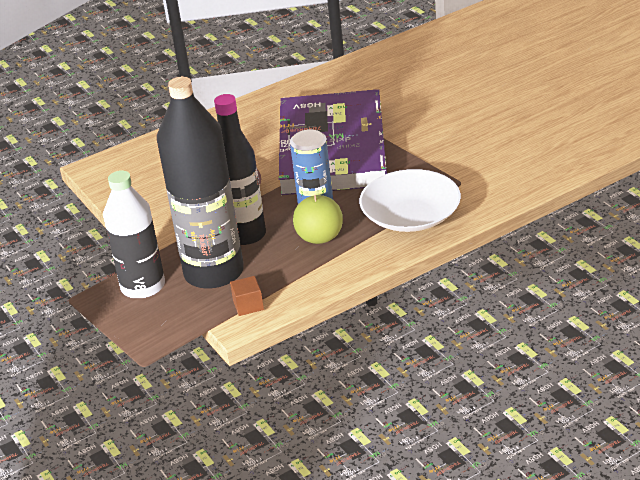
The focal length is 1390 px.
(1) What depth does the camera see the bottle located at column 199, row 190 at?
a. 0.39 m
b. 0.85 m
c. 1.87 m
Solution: c
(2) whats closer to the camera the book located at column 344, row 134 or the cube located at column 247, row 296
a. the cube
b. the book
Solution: a
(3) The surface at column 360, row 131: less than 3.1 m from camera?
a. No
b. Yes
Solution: b
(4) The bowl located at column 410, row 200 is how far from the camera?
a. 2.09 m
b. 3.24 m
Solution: a
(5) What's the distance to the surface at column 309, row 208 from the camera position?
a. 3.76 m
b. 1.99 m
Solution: b
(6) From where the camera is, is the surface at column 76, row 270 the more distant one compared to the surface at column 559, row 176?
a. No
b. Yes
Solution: b
